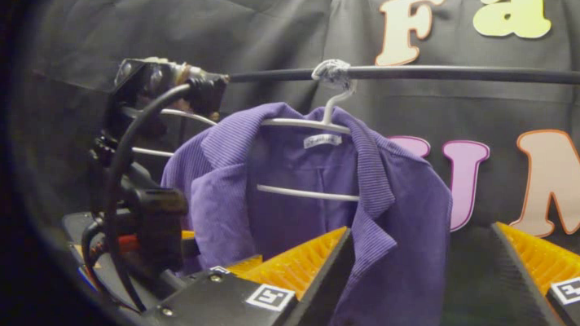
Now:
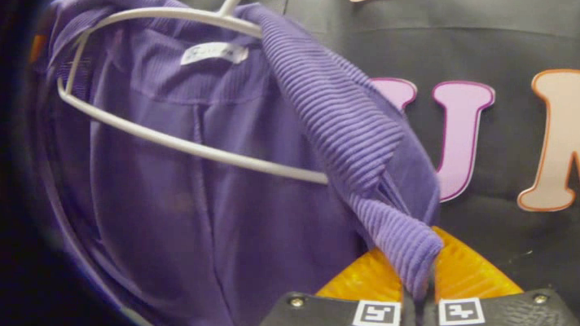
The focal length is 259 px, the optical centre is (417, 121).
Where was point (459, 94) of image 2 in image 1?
[462, 150]
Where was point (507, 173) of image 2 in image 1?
[501, 209]
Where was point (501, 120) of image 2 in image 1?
[495, 169]
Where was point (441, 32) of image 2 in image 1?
[450, 100]
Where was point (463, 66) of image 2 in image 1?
[466, 128]
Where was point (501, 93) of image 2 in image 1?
[495, 149]
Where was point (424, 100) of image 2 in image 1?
[436, 154]
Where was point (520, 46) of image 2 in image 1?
[510, 112]
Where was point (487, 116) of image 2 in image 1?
[484, 167]
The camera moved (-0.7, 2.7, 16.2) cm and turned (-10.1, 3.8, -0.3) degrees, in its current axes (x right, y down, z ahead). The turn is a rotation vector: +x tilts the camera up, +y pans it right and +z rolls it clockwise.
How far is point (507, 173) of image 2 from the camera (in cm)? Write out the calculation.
Same point in image 1: (501, 209)
Lens distortion: too large to triangulate
Depth: about 43.5 cm
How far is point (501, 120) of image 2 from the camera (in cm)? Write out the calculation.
Same point in image 1: (495, 169)
Lens distortion: too large to triangulate
Depth: about 44.9 cm
